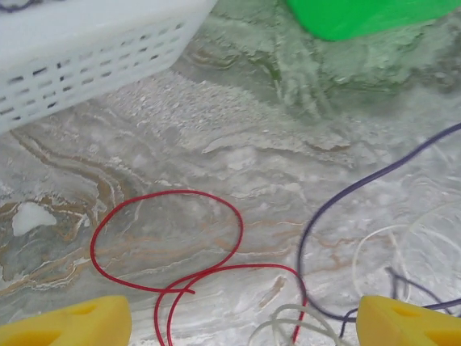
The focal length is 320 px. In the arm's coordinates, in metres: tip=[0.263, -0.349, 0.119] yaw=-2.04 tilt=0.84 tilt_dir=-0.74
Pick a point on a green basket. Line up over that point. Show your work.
Green basket: pixel (328, 19)
Where the gripper would land: (192, 312)
Gap right in the image ≈ 0.091 m
Gap up in the image ≈ 0.218 m
Image right, in the arm's axes = (cos(yaw), sin(yaw)) = (cos(-2.04), sin(-2.04)) = (-0.452, -0.892)
Image up, in the arm's axes = (-sin(yaw), cos(yaw)) = (0.892, -0.452)
Move = gap right · image right + gap up · image up = 0.091 · (-0.452, -0.892) + 0.218 · (0.892, -0.452) = (0.153, -0.180) m
Target = tip + move = (0.263, -0.349) + (0.153, -0.180) = (0.416, -0.529) m
Distance to move = √(0.153² + (-0.180)²) = 0.236 m
Already lined up (within 0.02 m)? 0.236 ≥ 0.02, so no
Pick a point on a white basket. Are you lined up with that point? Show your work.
White basket: pixel (83, 58)
Where the gripper would land: (192, 312)
Gap right in the image ≈ -0.067 m
Gap up in the image ≈ 0.111 m
Image right, in the arm's axes = (cos(yaw), sin(yaw)) = (cos(-2.04), sin(-2.04)) = (-0.452, -0.892)
Image up, in the arm's axes = (-sin(yaw), cos(yaw)) = (0.892, -0.452)
Move = gap right · image right + gap up · image up = -0.067 · (-0.452, -0.892) + 0.111 · (0.892, -0.452) = (0.129, 0.010) m
Target = tip + move = (0.263, -0.349) + (0.129, 0.010) = (0.392, -0.339) m
Distance to move = √(0.129² + 0.010²) = 0.129 m
Lined up (within 0.02 m)? 0.129 ≥ 0.02, so no
